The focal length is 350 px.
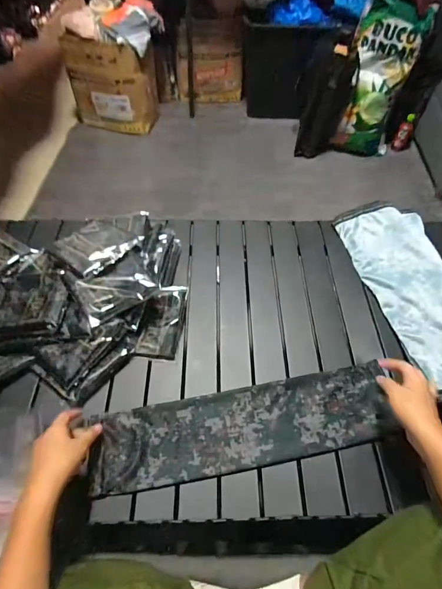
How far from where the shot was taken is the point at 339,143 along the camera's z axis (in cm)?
173.7

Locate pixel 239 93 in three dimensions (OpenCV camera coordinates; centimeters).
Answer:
(10.7, -111.7, 198.6)

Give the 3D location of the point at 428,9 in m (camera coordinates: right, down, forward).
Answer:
(0.822, -1.128, 1.410)

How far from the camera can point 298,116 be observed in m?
1.981

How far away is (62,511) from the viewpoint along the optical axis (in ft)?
1.543

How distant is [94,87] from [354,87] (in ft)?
3.990

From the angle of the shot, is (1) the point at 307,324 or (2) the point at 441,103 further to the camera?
(2) the point at 441,103

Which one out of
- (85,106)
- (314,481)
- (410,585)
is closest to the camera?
(410,585)

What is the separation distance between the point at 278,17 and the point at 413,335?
1.754 metres

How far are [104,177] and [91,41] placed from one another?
1.836ft

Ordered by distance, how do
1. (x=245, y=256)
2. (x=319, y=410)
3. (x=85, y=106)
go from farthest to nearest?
1. (x=85, y=106)
2. (x=245, y=256)
3. (x=319, y=410)

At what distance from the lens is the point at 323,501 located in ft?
1.519

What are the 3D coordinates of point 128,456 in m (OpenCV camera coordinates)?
(-0.134, 0.235, 0.492)

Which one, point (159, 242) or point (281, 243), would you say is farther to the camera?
point (281, 243)

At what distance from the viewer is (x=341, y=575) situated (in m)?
0.414

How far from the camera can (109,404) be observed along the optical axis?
0.549 meters

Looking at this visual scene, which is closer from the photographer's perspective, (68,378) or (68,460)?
(68,460)

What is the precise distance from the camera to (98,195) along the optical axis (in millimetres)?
1745

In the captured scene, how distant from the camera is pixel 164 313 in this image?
62.4cm

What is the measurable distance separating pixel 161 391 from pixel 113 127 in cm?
166.5

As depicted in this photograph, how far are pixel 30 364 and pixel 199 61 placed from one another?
72.41 inches

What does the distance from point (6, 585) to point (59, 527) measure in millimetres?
181

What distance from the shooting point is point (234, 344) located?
615 millimetres
